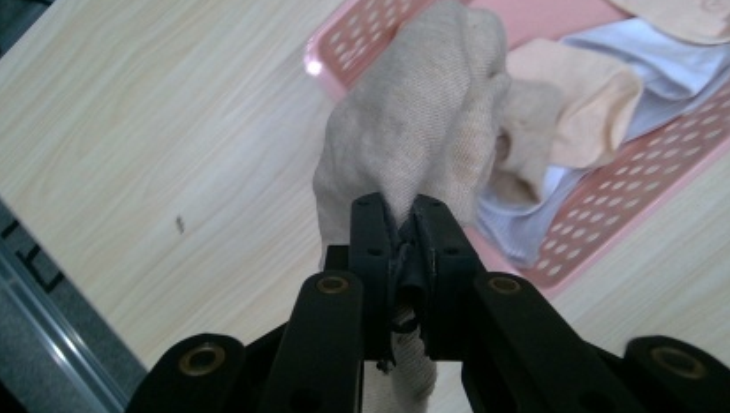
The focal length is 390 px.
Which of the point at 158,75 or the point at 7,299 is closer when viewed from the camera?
the point at 158,75

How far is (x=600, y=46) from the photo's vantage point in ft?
0.885

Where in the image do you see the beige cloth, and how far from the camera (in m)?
(412, 127), 0.103 m

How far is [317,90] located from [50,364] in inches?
48.69

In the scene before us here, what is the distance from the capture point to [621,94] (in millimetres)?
269

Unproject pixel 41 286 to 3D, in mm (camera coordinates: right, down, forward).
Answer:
(-891, 222, 1042)

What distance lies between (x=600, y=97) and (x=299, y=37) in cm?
23.3

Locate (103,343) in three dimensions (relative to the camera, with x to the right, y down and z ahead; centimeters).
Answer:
(-71.6, 37.5, 103.6)

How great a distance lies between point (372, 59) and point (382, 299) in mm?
261

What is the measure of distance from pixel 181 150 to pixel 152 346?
0.174 m

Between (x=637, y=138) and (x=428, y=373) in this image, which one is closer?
(x=428, y=373)

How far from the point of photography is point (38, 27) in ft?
1.084

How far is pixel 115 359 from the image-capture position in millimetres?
1036

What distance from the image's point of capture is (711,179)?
0.961 ft

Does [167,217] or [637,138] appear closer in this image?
[637,138]

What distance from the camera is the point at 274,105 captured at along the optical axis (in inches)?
12.47

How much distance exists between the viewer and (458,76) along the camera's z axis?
10.8 centimetres

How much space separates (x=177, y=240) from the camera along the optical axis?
0.328 meters
